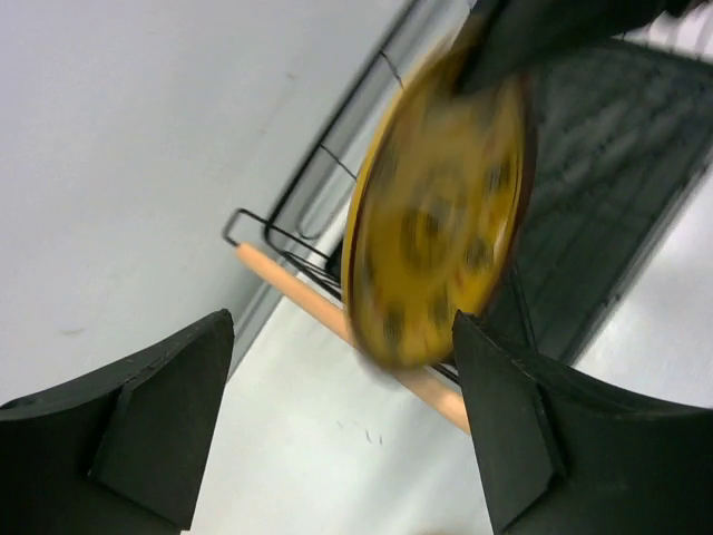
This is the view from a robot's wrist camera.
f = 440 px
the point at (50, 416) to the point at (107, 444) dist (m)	0.016
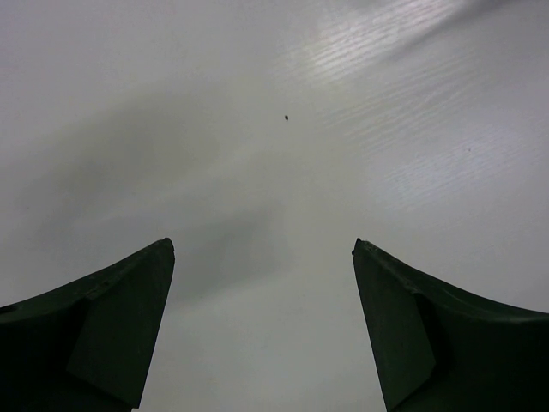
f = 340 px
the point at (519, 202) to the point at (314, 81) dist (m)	0.191
